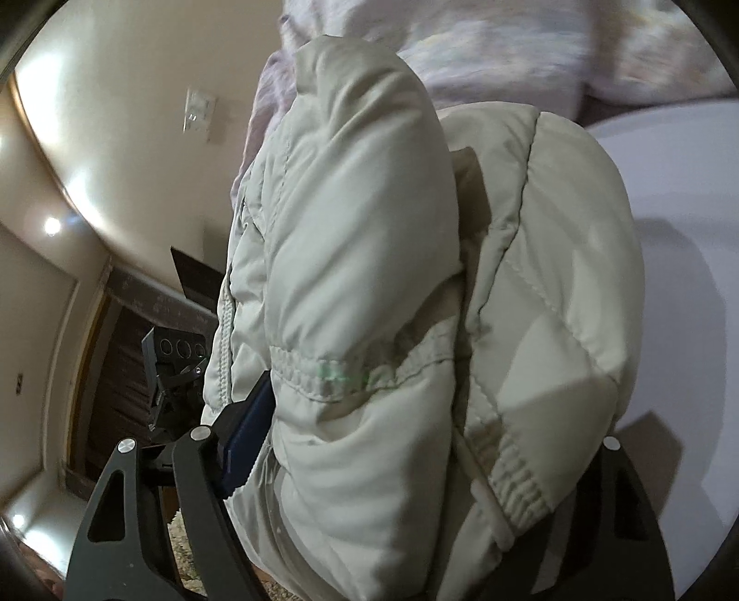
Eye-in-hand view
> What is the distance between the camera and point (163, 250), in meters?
Roughly 1.278m.
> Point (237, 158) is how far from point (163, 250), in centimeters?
Roughly 101.2cm.
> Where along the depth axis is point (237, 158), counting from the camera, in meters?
Roughly 0.649m.
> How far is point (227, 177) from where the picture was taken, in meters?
Roughly 0.745m.
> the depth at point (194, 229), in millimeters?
Roughly 1135mm.
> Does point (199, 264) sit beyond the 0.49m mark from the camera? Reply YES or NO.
YES.
